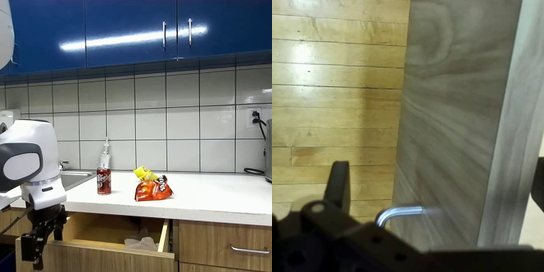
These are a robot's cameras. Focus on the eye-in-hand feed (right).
Prompt: I want to know how far pixel (346, 70) is from the camera.
(A) 96.3 cm
(B) 140.4 cm
(C) 45.2 cm
(D) 66.0 cm
Response: (A)

Prompt: is pixel (498, 232) nearer to camera compared to pixel (392, 112)
(A) Yes
(B) No
Response: (A)

Prompt: Find the depth of pixel (308, 133).
(A) 159.6 cm
(B) 98.9 cm
Response: (B)

Prompt: Tell me if pixel (320, 187) is beyond 80 cm from the camera.
(A) No
(B) Yes
Response: (B)

Prompt: From this vantage point, how far off is pixel (281, 71)?
(A) 91.5 cm
(B) 194.7 cm
Response: (A)

